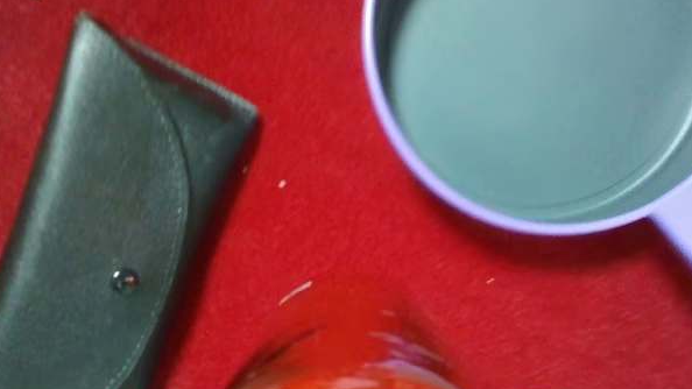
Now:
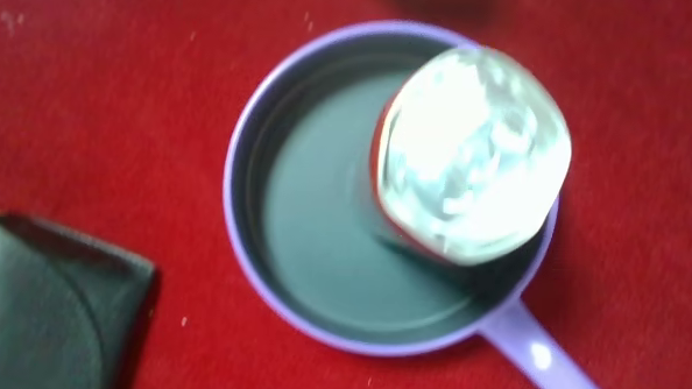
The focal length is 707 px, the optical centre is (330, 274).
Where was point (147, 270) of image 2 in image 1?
[249, 113]
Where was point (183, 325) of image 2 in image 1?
[280, 189]
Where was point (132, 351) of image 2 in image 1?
[218, 211]
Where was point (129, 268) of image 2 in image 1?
[229, 108]
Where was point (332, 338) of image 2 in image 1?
[471, 206]
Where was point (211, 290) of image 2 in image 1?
[318, 150]
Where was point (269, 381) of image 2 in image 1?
[373, 266]
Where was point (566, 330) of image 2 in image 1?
out of view
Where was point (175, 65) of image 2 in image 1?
out of view
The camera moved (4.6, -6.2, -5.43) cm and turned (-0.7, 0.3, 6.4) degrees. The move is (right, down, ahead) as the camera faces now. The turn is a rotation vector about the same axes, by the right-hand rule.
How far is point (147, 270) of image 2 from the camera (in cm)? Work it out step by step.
Match in image 1: (249, 113)
Lens distortion: small
With the camera's turn undone = (249, 113) rotated by (0.7, -0.3, -6.4) degrees = (227, 114)
Shift in y = 114 - 270 = -156 px
Pixels from centre = 114 - 274 = -160 px
Depth = (focal length · move down - pixels from centre · move ahead) / shift = (707 · (-6.2) - (-160) · (-5.43)) / (-156) = (-4383.4 - 868.8) / (-156) = -5252.2 / (-156) = 33.7 cm
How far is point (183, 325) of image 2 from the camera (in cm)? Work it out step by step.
Match in image 1: (280, 189)
Lens distortion: small
With the camera's turn undone = (280, 189) rotated by (0.7, -0.3, -6.4) degrees = (267, 187)
Shift in y = 187 - 325 = -138 px
Pixels from centre = 187 - 274 = -87 px
Depth = (focal length · move down - pixels from centre · move ahead) / shift = (707 · (-6.2) - (-87) · (-5.43)) / (-138) = (-4383.4 - 472.41) / (-138) = -4855.81 / (-138) = 35.2 cm
